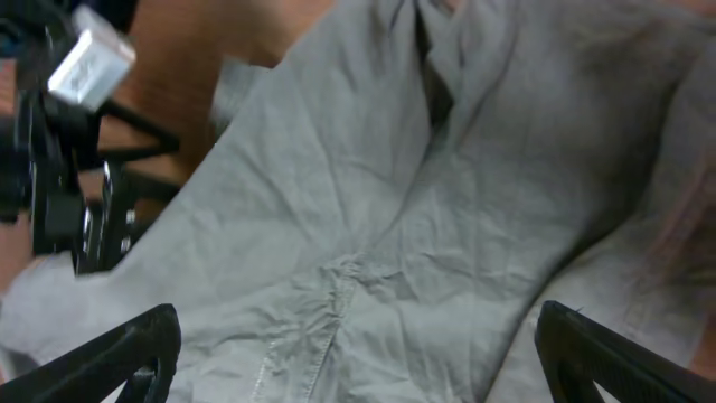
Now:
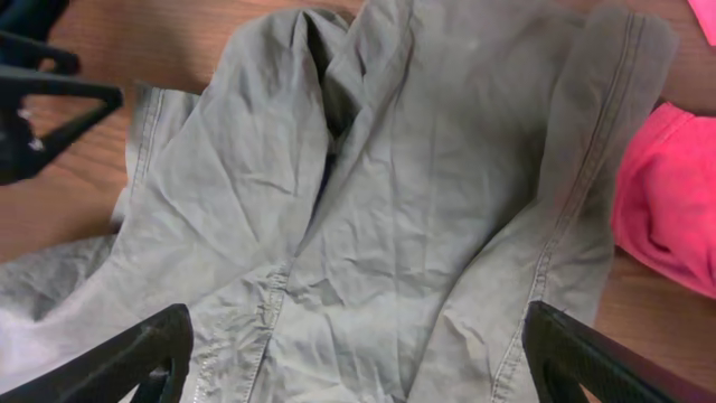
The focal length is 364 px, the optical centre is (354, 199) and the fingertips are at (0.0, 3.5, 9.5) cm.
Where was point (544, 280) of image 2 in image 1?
[646, 298]
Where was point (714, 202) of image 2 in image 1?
out of view
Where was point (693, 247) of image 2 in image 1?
out of view
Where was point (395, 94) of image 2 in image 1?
[492, 89]
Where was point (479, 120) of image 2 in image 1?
[578, 123]
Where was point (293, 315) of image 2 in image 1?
[364, 305]
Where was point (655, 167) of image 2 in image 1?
out of view
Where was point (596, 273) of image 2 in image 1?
[703, 297]
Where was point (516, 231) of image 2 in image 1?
[620, 244]
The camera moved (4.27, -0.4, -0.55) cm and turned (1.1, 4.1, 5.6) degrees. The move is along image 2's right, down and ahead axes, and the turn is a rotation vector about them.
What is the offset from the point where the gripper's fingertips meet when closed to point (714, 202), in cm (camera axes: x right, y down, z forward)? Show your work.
Same point in image 1: out of view, so can't triangulate
Estimated depth ~ 22.9 cm
Right of the camera ~ 22.9 cm
Down from the camera ~ 0.1 cm
From the fingertips = (right, down, depth) - fingertips = (22.9, 0.1, 22.9) - (0.0, 3.5, 9.5) = (22.9, -3.4, 13.4) cm
Between the fingers? no
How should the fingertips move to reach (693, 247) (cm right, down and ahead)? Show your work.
Same point in image 1: out of view, so can't triangulate
Estimated depth ~ 23.1 cm
Right of the camera ~ 21.7 cm
Down from the camera ~ 3.1 cm
From the fingertips = (right, down, depth) - fingertips = (21.7, 3.1, 23.1) - (0.0, 3.5, 9.5) = (21.7, -0.4, 13.6) cm
Between the fingers? no
